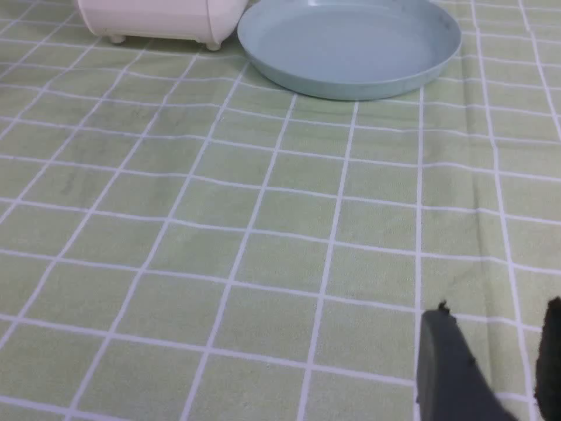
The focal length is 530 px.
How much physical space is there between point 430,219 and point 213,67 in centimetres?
23.7

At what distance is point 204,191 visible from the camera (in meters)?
0.332

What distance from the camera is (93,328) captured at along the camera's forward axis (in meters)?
0.259

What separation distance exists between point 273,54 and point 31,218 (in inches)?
9.58

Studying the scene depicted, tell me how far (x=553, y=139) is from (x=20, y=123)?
1.243 ft

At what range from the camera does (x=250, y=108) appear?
0.403 m

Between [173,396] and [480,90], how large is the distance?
32.8 centimetres

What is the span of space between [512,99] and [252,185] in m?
0.219

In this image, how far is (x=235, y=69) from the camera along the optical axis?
0.447 meters

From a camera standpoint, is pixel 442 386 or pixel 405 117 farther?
pixel 405 117

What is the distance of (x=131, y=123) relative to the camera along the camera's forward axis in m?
0.391

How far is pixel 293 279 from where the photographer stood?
0.912ft

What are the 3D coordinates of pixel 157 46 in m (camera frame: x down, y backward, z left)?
(-0.147, -0.482, 0.110)

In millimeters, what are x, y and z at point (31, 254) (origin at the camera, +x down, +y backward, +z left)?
(24, -296, 137)

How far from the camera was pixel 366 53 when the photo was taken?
461 millimetres

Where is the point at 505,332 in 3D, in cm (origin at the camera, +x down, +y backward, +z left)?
(5.8, -25.0, -10.7)

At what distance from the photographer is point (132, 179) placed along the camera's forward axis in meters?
0.343

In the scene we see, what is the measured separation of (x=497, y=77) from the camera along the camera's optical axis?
433 millimetres

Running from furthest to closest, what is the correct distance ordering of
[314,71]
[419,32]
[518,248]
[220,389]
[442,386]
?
[419,32] > [314,71] > [518,248] > [220,389] > [442,386]

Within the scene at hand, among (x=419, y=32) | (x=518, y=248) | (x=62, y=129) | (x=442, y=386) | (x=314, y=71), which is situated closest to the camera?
(x=442, y=386)

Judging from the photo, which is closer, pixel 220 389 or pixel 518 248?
pixel 220 389

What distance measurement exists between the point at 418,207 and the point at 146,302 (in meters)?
0.165

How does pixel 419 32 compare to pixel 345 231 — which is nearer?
pixel 345 231
